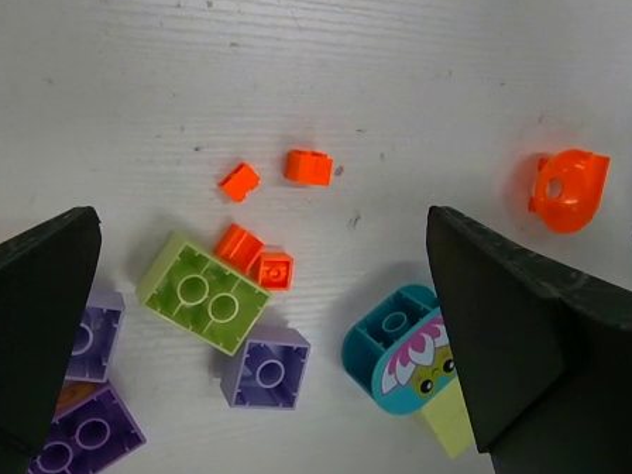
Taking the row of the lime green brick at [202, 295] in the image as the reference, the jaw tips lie above it.
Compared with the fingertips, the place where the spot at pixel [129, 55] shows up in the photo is higher.
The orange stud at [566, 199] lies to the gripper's right.
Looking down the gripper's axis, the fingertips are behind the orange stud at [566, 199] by 9.1 cm.
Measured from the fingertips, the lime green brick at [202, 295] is 9.4 cm away.
